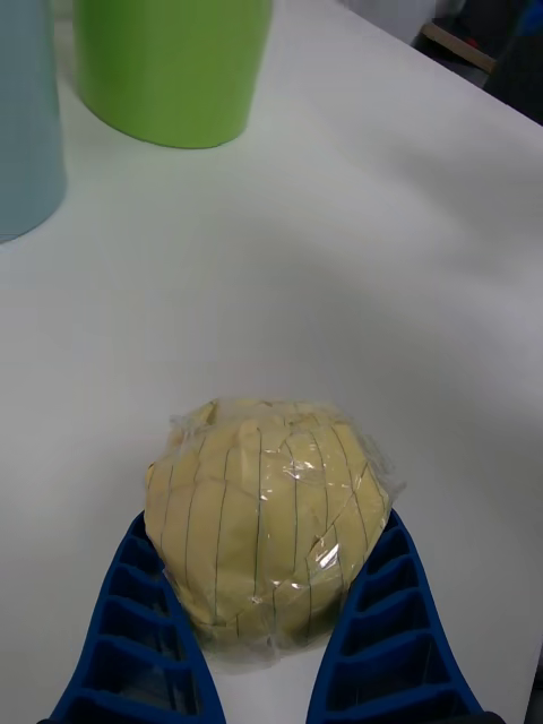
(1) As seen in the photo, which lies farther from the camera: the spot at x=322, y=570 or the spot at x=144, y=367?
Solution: the spot at x=144, y=367
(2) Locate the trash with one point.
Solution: x=266, y=532
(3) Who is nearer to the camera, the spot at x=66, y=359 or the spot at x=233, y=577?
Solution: the spot at x=233, y=577
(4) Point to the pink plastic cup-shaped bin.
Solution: I'd need a view that shows the pink plastic cup-shaped bin, and this one doesn't.
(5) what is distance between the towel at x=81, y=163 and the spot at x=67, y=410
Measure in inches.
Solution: No towel in view, so I can't say.
